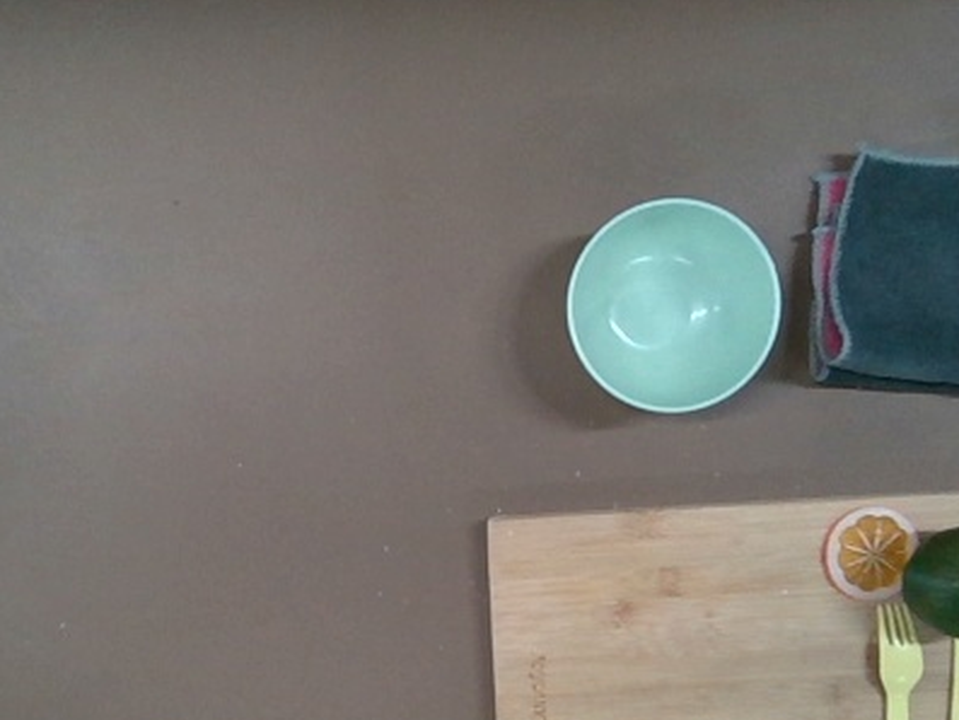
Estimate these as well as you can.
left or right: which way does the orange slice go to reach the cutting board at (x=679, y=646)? left
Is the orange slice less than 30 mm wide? no
